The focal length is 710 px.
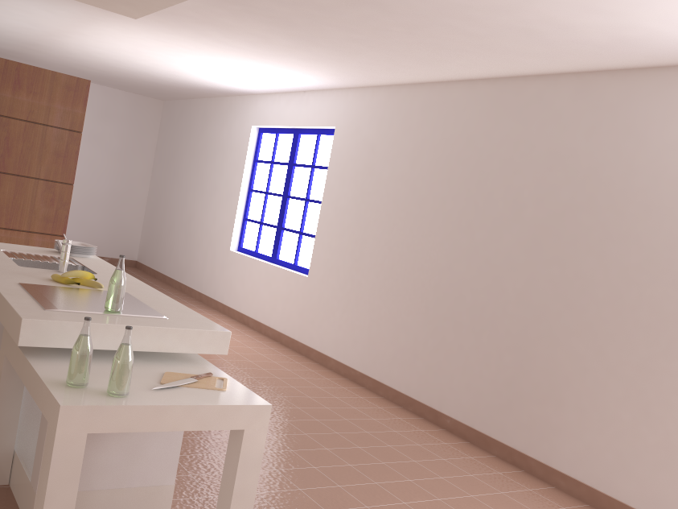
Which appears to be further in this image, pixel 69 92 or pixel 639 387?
pixel 69 92

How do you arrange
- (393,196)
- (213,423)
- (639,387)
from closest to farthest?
1. (213,423)
2. (639,387)
3. (393,196)

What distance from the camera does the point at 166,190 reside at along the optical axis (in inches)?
393

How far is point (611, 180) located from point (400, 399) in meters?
2.29

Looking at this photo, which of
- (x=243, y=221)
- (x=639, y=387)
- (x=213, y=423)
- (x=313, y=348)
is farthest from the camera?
(x=243, y=221)

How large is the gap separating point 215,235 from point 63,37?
280 centimetres

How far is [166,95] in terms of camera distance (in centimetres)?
974

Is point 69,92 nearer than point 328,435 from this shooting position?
No

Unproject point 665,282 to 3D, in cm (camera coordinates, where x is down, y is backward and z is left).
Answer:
(15, -385, -176)

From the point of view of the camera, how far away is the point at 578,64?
4292mm

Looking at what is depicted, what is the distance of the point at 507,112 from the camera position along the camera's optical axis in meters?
4.93

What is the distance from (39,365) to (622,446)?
10.0ft

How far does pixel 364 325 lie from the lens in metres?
5.95

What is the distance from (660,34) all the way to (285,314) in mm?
4429

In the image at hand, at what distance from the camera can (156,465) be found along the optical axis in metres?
2.87

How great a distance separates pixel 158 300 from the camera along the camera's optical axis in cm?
338

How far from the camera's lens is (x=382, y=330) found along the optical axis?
5.75 meters

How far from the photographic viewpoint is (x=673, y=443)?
146 inches

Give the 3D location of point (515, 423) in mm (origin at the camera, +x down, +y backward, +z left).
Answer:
(1074, -4553, -1127)

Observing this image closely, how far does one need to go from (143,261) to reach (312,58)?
18.9 feet

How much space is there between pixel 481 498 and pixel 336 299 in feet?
9.09

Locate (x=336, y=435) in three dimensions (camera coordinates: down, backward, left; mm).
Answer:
(1126, -4450, 15)

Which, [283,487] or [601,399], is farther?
[601,399]
